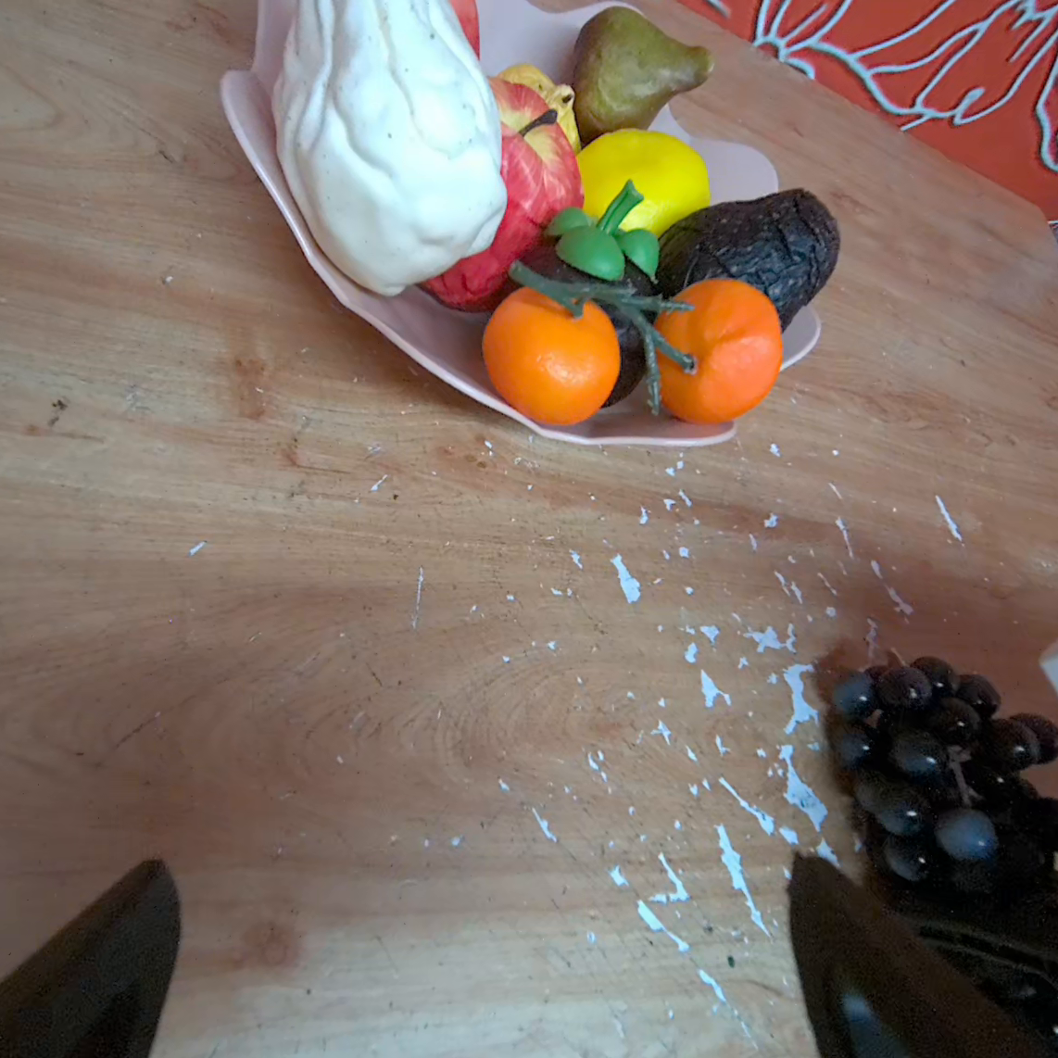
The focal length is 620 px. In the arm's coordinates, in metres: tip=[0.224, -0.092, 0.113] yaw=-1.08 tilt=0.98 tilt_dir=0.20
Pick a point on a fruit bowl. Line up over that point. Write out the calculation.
Fruit bowl: pixel (616, 426)
Where the gripper would land: (334, 875)
Offset right in the image ≈ 0.076 m
Offset up in the image ≈ 0.134 m
Image right, in the arm's axes = (cos(yaw), sin(yaw)) = (cos(-1.08), sin(-1.08)) = (0.471, -0.882)
Image up, in the arm's axes = (-sin(yaw), cos(yaw)) = (0.882, 0.471)
Move = offset right · image right + offset up · image up = 0.076 · (0.471, -0.882) + 0.134 · (0.882, 0.471) = (0.154, -0.004) m
Target = tip + move = (0.224, -0.092) + (0.154, -0.004) = (0.378, -0.096) m
Length of the move = √(0.154² + (-0.004)²) = 0.154 m
Already lined up (within 0.02 m)? 0.154 ≥ 0.02, so no
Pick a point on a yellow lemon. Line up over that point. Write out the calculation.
Yellow lemon: pixel (647, 159)
Where the gripper would land: (334, 875)
Offset right in the image ≈ 0.089 m
Offset up in the image ≈ 0.247 m
Image right, in the arm's axes = (cos(yaw), sin(yaw)) = (cos(-1.08), sin(-1.08)) = (0.471, -0.882)
Image up, in the arm's axes = (-sin(yaw), cos(yaw)) = (0.882, 0.471)
Move = offset right · image right + offset up · image up = 0.089 · (0.471, -0.882) + 0.247 · (0.882, 0.471) = (0.260, 0.038) m
Target = tip + move = (0.224, -0.092) + (0.260, 0.038) = (0.484, -0.054) m
Length of the move = √(0.260² + 0.038²) = 0.263 m
Already lined up (within 0.02 m)? 0.263 ≥ 0.02, so no
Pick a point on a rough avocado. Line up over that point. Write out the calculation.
Rough avocado: pixel (771, 241)
Where the gripper would land: (334, 875)
Offset right in the image ≈ 0.117 m
Offset up in the image ≈ 0.191 m
Image right, in the arm's axes = (cos(yaw), sin(yaw)) = (cos(-1.08), sin(-1.08)) = (0.471, -0.882)
Image up, in the arm's axes = (-sin(yaw), cos(yaw)) = (0.882, 0.471)
Move = offset right · image right + offset up · image up = 0.117 · (0.471, -0.882) + 0.191 · (0.882, 0.471) = (0.224, -0.013) m
Target = tip + move = (0.224, -0.092) + (0.224, -0.013) = (0.448, -0.105) m
Length of the move = √(0.224² + (-0.013)²) = 0.224 m
Already lined up (within 0.02 m)? 0.224 ≥ 0.02, so no
